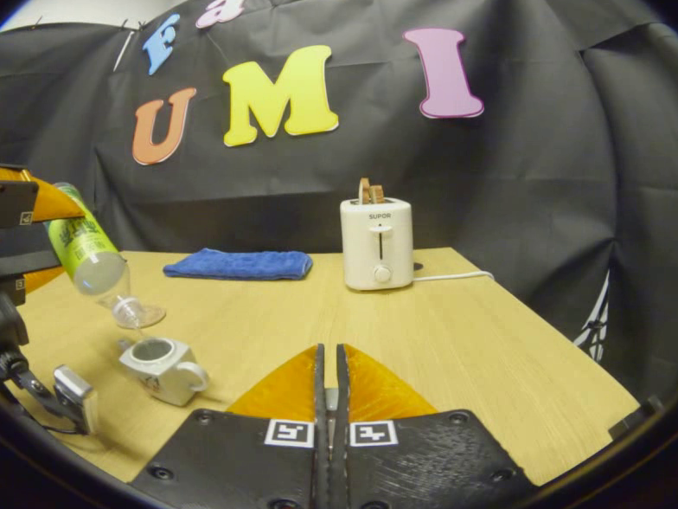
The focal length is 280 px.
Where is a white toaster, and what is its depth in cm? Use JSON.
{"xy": [376, 243], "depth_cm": 44.6}
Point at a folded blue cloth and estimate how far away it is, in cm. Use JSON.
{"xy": [239, 263], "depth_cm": 59.7}
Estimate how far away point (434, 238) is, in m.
0.673
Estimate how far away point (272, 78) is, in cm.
67.5
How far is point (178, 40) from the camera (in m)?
0.745
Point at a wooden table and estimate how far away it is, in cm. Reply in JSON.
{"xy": [470, 357], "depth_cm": 23.7}
